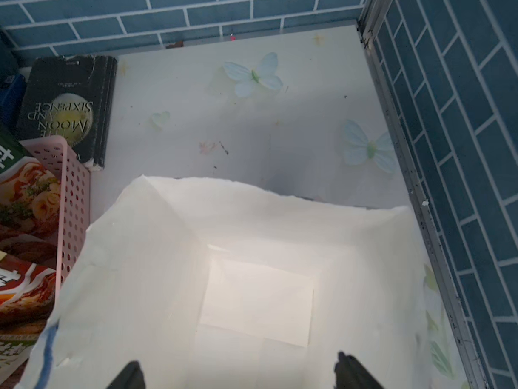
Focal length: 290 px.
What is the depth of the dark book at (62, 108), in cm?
54.0
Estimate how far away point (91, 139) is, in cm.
48.3
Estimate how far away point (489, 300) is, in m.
0.387
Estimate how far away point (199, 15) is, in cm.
54.6
